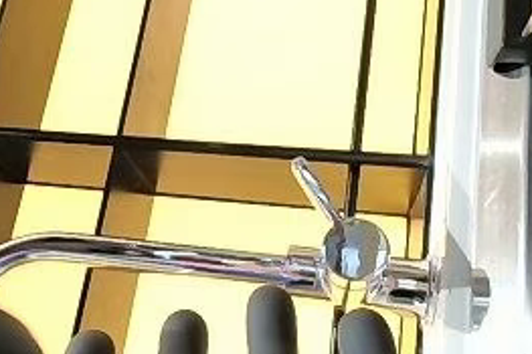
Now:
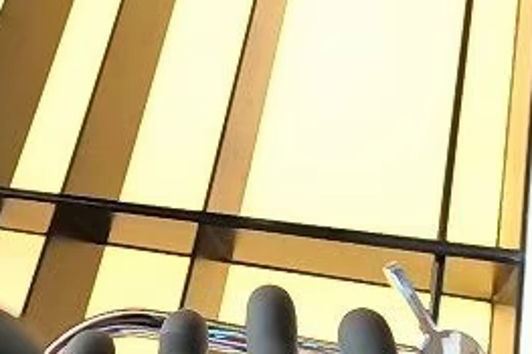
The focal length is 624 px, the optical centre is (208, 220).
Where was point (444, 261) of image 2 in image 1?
[358, 171]
